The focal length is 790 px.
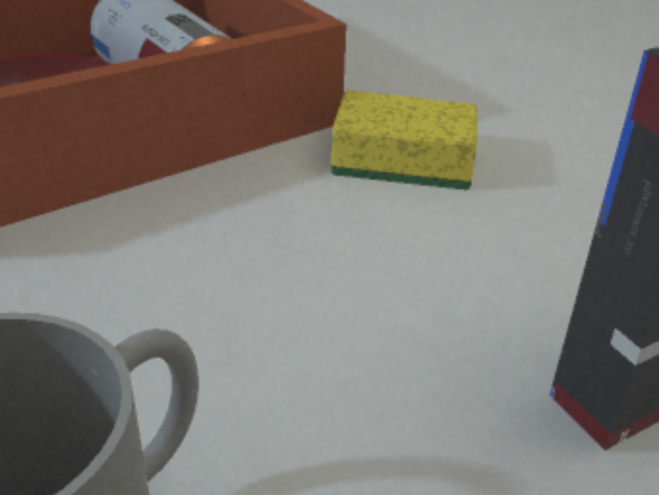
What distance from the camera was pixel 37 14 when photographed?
0.606 m

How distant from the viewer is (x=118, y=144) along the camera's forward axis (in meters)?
0.481

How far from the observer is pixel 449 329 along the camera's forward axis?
0.403 m

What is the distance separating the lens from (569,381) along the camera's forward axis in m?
0.350

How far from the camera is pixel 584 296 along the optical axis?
0.325 m

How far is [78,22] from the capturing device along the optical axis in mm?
627

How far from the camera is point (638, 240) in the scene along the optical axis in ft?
0.951
